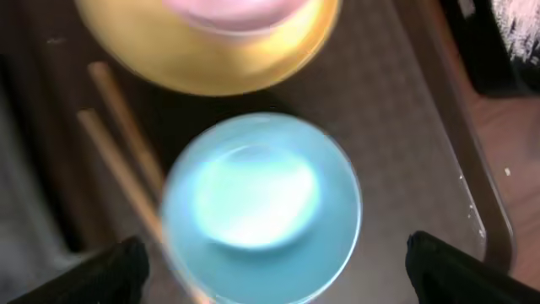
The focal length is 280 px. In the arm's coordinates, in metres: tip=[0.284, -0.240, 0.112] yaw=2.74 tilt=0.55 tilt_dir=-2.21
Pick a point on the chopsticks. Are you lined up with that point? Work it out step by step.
Chopsticks: at (112, 152)
Going straight down, the gripper lands at: (249, 208)
Gap right in the image ≈ -0.099 m
Gap up in the image ≈ 0.042 m
Image right, in the arm's axes = (cos(yaw), sin(yaw)) = (cos(2.74), sin(2.74)) = (-0.920, 0.391)
Image up, in the arm's axes = (-sin(yaw), cos(yaw)) = (-0.391, -0.920)
Move = gap right × image right + gap up × image up = -0.099 × (-0.920, 0.391) + 0.042 × (-0.391, -0.920) = (0.075, -0.077) m
New position = tip + move = (0.284, -0.240) + (0.075, -0.077) = (0.359, -0.317) m
Distance to move = √(0.075² + (-0.077)²) = 0.107 m
Lined up (within 0.02 m)? 0.107 ≥ 0.02, so no
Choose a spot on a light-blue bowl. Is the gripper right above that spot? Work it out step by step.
Light-blue bowl: at (262, 207)
Going straight down, the gripper lands at: (249, 208)
Gap right in the image ≈ 0.010 m
Gap up in the image ≈ 0.001 m
Image right, in the arm's axes = (cos(yaw), sin(yaw)) = (cos(2.74), sin(2.74)) = (-0.920, 0.391)
Image up, in the arm's axes = (-sin(yaw), cos(yaw)) = (-0.391, -0.920)
Move = gap right × image right + gap up × image up = 0.010 × (-0.920, 0.391) + 0.001 × (-0.391, -0.920) = (-0.010, 0.003) m
New position = tip + move = (0.284, -0.240) + (-0.010, 0.003) = (0.274, -0.237) m
Distance to move = √((-0.010)² + 0.003²) = 0.010 m
Lined up (within 0.02 m)? 0.010 < 0.02, so yes
